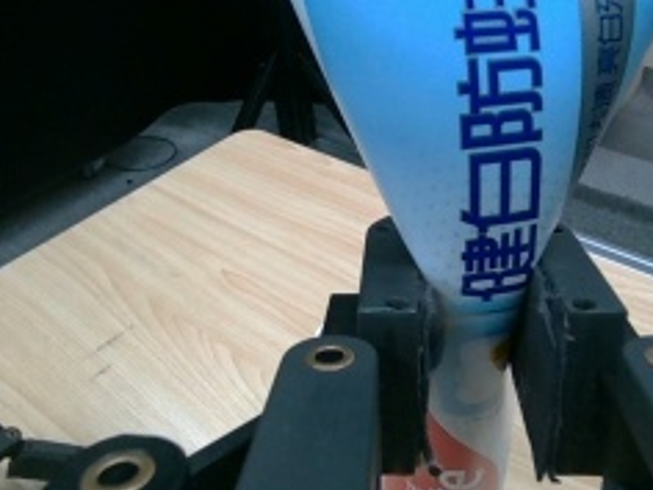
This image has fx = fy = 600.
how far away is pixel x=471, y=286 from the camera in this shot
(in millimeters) 82
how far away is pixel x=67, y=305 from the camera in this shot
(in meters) 0.498
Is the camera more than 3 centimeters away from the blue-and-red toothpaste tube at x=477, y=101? Yes
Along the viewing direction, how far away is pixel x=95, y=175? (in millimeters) 1829
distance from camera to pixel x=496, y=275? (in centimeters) 8.0
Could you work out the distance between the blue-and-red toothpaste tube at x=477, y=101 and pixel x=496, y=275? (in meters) 0.026
